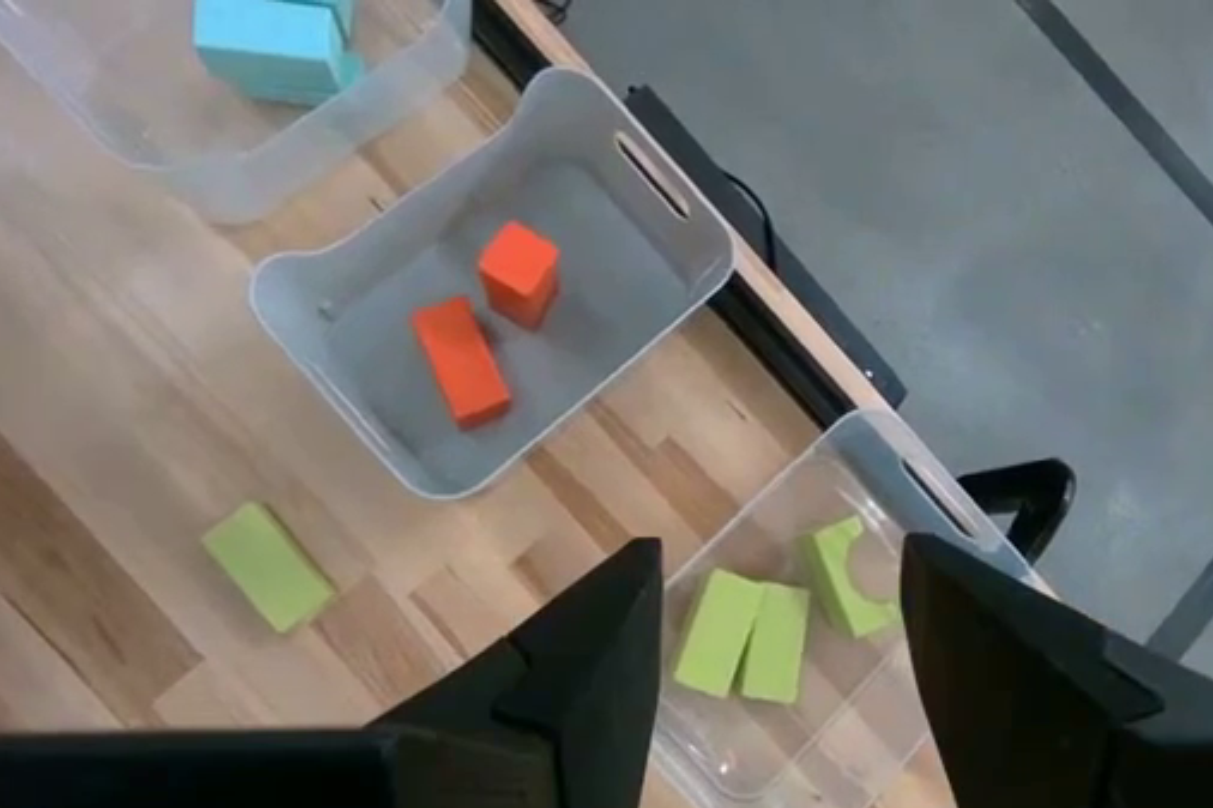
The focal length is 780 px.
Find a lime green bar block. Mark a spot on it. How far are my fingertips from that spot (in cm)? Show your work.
Where the fingertips would meet: pixel (796, 565), depth ≈ 10.9 cm
Lime green bar block: pixel (250, 543), depth ≈ 38.6 cm
Forward = object depth − fingertip depth = 38.6 − 10.9 = 27.7 cm
Right of the fingertips ≈ -24.6 cm
Down from the fingertips ≈ 3.6 cm
Straight-line distance = √(forward² + right² + down²) = √(27.7² + (-24.6)² + 3.6²) = 37.2 cm
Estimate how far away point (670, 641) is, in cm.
43.4
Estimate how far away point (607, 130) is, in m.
0.417
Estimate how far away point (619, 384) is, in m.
0.452
